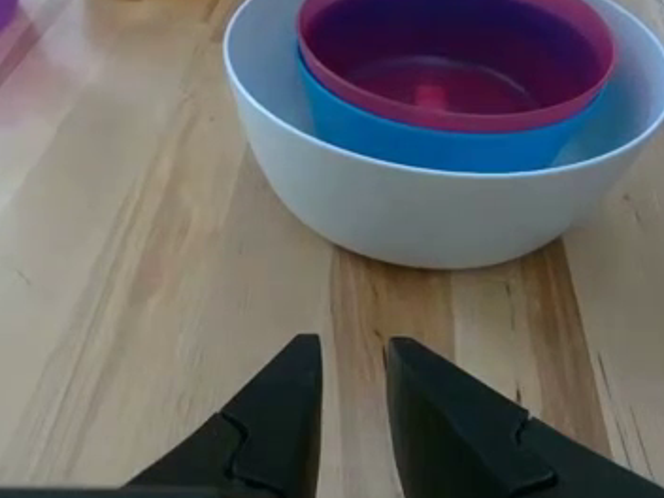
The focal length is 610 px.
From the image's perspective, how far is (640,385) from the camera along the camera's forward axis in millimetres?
196

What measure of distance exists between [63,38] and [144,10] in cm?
5.4

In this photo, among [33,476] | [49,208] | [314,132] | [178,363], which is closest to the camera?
[33,476]

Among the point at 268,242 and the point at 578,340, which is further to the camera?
the point at 268,242

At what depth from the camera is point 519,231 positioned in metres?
0.20

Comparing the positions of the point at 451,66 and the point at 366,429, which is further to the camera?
the point at 451,66

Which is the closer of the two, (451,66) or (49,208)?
(49,208)

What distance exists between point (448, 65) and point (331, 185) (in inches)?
5.15

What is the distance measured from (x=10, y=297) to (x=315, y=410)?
0.580 ft

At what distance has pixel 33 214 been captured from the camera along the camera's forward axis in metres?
0.24

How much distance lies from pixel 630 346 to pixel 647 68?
0.320 ft

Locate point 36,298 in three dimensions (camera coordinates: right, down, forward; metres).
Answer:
(-0.106, 0.018, 0.213)

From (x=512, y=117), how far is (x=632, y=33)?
79 mm

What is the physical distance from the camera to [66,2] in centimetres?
37.6

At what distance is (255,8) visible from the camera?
248 millimetres

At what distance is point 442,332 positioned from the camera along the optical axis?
0.682ft

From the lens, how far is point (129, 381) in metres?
0.19

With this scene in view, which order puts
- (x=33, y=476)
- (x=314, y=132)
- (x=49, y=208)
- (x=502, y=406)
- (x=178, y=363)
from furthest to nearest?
(x=314, y=132)
(x=49, y=208)
(x=178, y=363)
(x=33, y=476)
(x=502, y=406)

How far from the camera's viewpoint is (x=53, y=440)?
176 mm

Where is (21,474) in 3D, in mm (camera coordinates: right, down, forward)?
(-89, 65, 168)

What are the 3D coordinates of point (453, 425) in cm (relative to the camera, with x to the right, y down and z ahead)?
(1.4, 2.1, 7.3)

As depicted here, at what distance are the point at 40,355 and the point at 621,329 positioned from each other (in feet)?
0.64

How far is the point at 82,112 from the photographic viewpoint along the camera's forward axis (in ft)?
0.97
